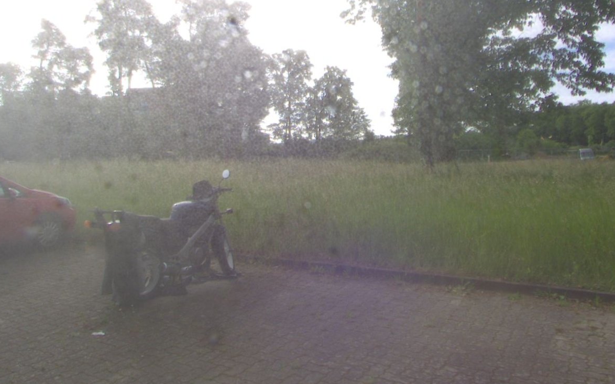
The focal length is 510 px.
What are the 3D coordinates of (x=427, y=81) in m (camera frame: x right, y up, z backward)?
(4.83, 4.32, -20.75)

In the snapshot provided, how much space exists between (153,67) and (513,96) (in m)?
43.8

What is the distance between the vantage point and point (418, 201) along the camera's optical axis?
710 cm

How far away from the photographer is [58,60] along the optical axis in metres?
73.5

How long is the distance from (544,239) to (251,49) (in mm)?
49315

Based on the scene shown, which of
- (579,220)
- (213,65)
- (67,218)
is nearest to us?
(579,220)

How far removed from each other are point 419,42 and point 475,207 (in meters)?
13.8

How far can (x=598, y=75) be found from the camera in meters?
24.6

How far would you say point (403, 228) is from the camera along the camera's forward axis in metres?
6.89

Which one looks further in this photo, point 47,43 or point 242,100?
point 47,43

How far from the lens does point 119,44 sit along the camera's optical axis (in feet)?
157

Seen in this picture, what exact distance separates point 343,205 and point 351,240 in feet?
2.88

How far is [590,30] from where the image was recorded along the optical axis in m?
23.8

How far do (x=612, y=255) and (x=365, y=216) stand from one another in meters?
2.98

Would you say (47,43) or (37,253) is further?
(47,43)

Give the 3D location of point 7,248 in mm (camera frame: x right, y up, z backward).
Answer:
(-5071, -917, -8595)

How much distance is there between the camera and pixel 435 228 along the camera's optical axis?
23.3 ft

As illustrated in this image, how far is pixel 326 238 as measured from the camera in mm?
7413

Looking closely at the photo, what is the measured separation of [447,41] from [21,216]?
55.0ft

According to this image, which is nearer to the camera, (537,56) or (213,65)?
(537,56)

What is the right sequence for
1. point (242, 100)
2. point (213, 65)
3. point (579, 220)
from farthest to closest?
point (213, 65), point (242, 100), point (579, 220)

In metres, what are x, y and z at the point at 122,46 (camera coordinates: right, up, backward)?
(-17.68, 13.37, -47.79)

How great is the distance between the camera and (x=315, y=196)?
24.8 ft
